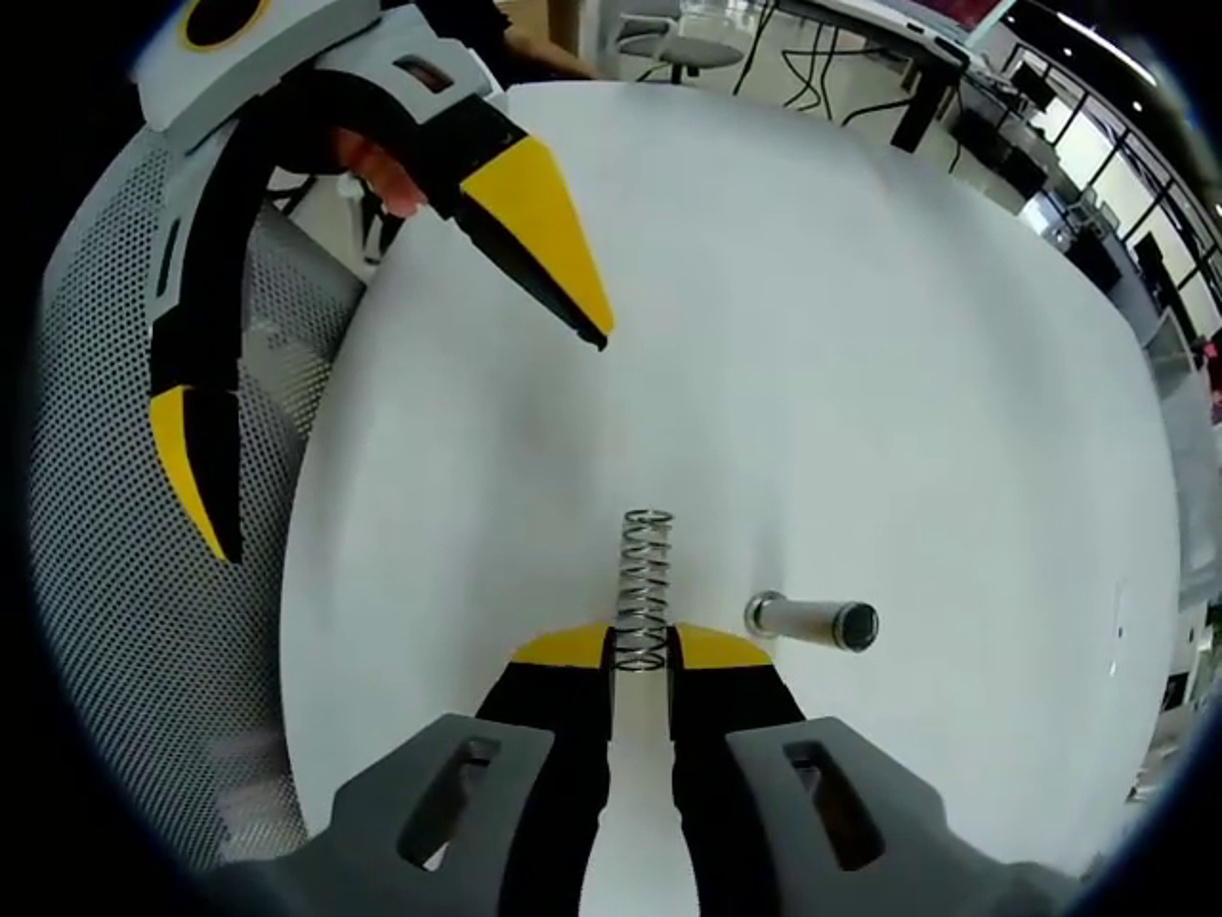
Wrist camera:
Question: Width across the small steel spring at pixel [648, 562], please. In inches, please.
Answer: 0.6 inches.

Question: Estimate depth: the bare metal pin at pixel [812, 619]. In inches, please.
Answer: 3.4 inches.

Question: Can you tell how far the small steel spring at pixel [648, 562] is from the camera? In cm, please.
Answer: 12.0 centimeters.

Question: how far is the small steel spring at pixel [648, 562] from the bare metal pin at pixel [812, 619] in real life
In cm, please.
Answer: 5.2 centimeters.

